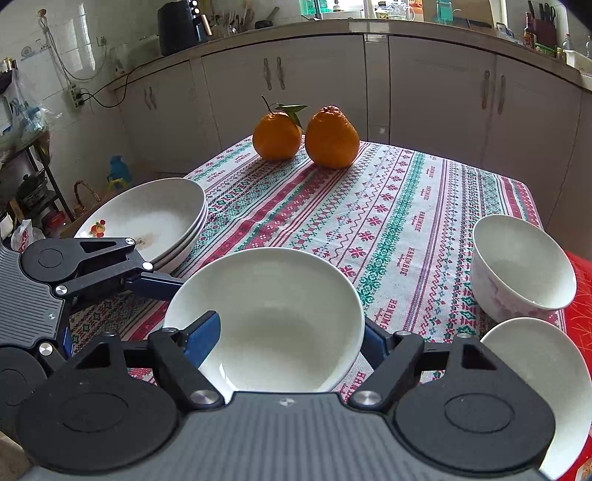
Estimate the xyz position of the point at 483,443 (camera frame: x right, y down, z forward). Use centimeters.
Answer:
(3.7, 3.6, 3.3)

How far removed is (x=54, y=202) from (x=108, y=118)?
66.6cm

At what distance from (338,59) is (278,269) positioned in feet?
3.206

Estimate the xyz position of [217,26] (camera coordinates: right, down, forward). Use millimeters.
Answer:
(-404, -1335, 1169)

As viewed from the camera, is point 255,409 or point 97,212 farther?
point 97,212

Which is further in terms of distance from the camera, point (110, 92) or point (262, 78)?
point (110, 92)

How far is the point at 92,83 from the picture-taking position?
1.180m

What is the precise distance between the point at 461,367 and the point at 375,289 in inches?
6.62

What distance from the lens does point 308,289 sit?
0.168 m

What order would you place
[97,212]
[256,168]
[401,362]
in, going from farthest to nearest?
1. [256,168]
2. [97,212]
3. [401,362]

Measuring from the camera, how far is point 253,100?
108.2 cm

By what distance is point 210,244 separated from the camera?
0.984ft

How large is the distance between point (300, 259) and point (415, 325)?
0.361ft

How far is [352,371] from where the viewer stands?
0.582 feet

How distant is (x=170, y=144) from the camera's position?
1493 millimetres

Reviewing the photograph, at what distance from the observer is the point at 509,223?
0.646 ft

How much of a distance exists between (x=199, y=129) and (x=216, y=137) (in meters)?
0.123

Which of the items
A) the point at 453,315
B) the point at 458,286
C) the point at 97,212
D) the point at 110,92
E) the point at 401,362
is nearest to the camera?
the point at 401,362

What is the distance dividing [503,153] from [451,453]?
1104 millimetres

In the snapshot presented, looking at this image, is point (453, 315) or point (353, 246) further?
point (353, 246)

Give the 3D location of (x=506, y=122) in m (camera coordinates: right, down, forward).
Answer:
(0.768, -0.458, 0.647)

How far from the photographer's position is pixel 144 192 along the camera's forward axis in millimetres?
342

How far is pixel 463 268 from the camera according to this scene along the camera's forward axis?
231 millimetres
